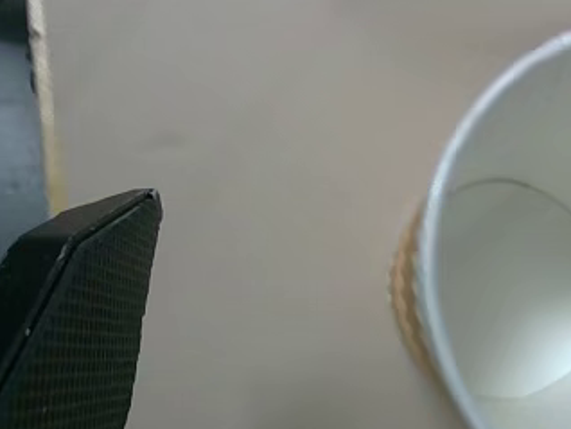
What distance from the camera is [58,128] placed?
6.98 inches

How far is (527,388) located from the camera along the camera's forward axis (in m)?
0.169

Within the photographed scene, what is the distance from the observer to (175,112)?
0.178 metres

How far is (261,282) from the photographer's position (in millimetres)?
172

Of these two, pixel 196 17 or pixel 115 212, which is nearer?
pixel 115 212

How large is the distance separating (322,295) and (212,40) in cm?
7.0

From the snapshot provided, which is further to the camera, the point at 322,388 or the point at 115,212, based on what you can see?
the point at 322,388

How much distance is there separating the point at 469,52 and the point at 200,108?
0.236ft

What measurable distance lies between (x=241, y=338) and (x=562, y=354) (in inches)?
3.01

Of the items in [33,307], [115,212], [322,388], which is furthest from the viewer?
[322,388]

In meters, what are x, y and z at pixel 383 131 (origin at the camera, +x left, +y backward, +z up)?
(-0.025, -0.179, 0.021)

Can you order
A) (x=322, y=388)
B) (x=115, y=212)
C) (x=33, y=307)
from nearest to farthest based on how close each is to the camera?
(x=33, y=307), (x=115, y=212), (x=322, y=388)

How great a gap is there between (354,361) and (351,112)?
61 mm

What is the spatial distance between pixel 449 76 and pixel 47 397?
5.55 inches

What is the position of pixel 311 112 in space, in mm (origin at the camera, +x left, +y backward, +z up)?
(-7, -179, 26)

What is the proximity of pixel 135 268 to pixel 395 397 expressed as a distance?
9.3cm

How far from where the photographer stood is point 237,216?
175 millimetres

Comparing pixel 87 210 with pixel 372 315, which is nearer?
pixel 87 210

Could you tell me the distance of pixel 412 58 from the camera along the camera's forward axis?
18.2 cm

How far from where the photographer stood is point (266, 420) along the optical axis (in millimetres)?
166

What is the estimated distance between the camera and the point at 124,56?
180 mm

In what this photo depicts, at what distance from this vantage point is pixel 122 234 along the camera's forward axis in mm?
89

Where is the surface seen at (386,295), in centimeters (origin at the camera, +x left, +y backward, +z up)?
(-2.4, -17.2, -1.9)
